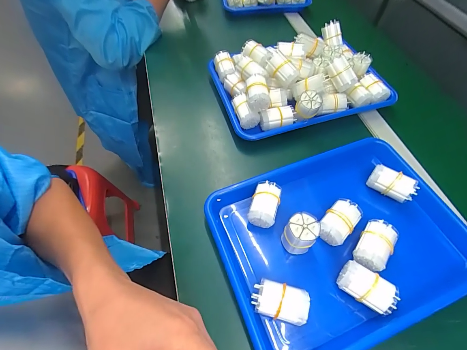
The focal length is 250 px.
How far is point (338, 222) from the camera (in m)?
0.339
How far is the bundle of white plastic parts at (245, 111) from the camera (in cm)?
47.2
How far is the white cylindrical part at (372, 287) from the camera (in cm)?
31.5
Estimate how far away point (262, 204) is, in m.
0.358
